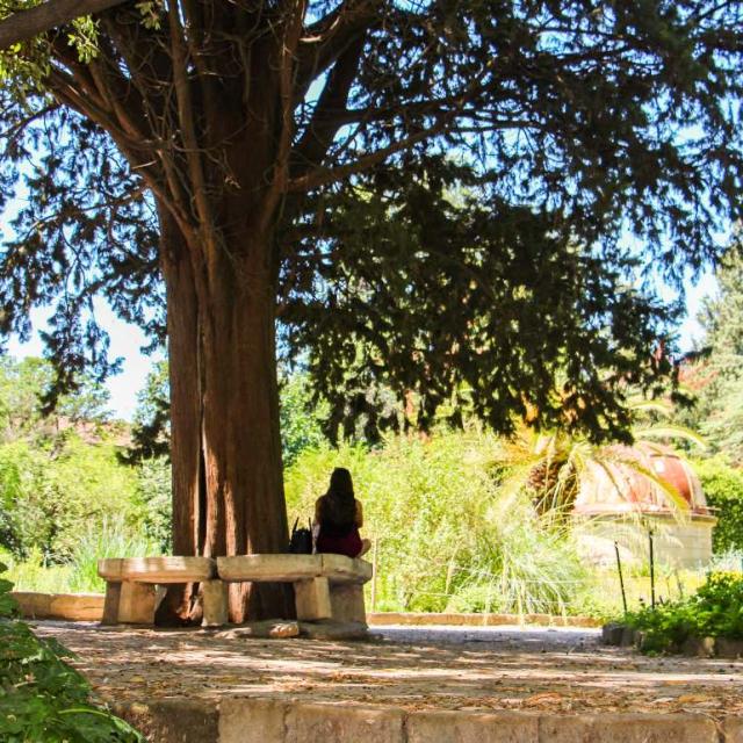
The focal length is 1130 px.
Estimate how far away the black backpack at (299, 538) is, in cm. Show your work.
Opposite edges: (297, 518), (297, 554)
Actual size ≈ 31.9 cm
Apparent size = 554 − 518 = 36 px
Depth = focal length × actual size ÷ apparent size = 1130 × 31.9 ÷ 36 = 1001.3 cm
